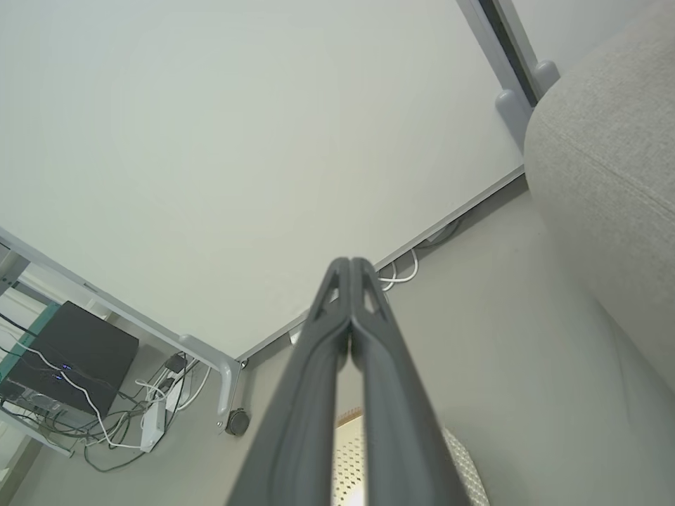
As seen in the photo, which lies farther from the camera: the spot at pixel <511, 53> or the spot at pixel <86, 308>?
spot at pixel <86, 308>
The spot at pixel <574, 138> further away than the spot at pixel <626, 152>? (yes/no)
Yes.
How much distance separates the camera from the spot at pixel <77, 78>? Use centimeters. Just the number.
56.9
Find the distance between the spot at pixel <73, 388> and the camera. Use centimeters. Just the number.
161.1
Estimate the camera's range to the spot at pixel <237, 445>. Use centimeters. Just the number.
88.7
